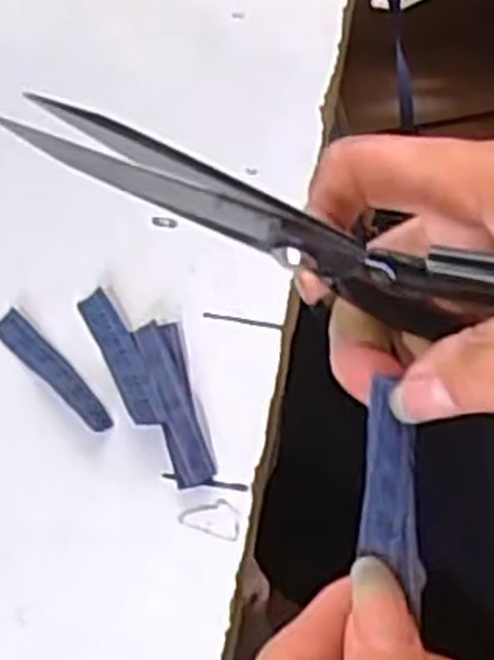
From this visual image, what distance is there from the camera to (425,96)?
127.2 centimetres

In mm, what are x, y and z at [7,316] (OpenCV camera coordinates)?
(-83, -5, 340)

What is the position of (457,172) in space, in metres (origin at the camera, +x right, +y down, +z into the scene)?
(0.056, -0.042, 0.258)

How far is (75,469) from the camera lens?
0.316 meters

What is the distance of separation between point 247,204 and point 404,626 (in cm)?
11.1

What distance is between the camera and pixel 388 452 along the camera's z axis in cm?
26.5

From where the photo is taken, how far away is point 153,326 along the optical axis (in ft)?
1.099

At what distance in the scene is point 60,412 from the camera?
0.323 metres

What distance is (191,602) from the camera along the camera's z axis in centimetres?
30.1

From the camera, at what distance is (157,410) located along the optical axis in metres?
0.318

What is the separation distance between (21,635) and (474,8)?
113.0 centimetres

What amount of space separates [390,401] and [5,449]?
13.0 cm

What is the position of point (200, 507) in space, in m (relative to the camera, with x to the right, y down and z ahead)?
(-0.014, 0.055, 0.312)

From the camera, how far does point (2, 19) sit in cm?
40.4

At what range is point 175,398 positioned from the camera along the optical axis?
0.321m

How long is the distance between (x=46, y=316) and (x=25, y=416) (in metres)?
0.037
